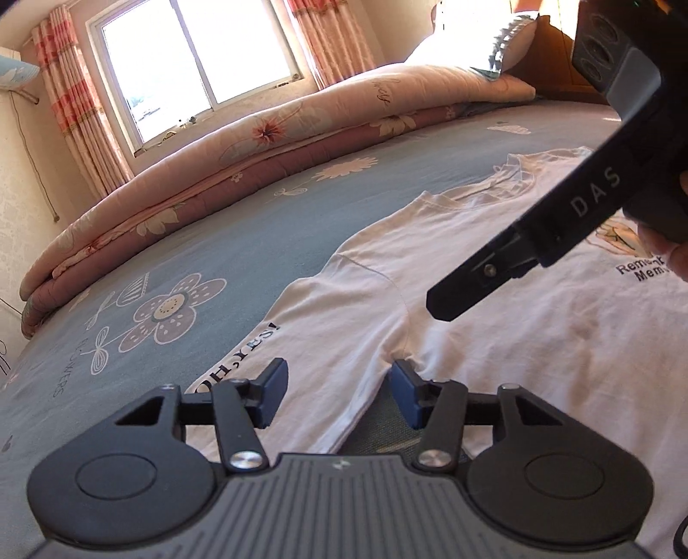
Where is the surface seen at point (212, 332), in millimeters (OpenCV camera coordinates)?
(-130, 43, 304)

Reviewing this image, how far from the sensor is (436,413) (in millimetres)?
80

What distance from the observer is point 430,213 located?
14.17 inches

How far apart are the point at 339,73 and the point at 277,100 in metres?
0.495

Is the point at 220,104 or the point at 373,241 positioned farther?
the point at 220,104

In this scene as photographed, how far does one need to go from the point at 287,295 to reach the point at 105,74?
2758 mm

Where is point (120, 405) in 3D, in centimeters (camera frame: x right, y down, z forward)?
(-21.8, 11.4, 24.7)

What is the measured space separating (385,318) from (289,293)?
0.100m

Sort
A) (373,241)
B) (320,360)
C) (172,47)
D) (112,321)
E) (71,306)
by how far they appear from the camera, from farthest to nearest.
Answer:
(172,47) → (71,306) → (112,321) → (373,241) → (320,360)

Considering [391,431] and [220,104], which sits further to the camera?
[220,104]

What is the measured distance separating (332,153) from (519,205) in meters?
0.622

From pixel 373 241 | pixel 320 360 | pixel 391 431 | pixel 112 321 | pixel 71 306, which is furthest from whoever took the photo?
pixel 71 306

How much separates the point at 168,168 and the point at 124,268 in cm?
29.1

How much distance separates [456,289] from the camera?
0.460ft

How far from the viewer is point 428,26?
1.431 m

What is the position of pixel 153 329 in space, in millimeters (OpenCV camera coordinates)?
(-236, 50, 355)

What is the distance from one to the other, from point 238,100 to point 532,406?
2.522m

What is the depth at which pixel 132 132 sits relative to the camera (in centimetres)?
186.6

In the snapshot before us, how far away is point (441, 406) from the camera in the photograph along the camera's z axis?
3.31 inches

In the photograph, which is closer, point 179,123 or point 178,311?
point 178,311

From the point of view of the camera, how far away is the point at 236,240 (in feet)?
1.664

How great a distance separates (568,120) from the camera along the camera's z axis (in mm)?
568

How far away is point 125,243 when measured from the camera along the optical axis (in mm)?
752
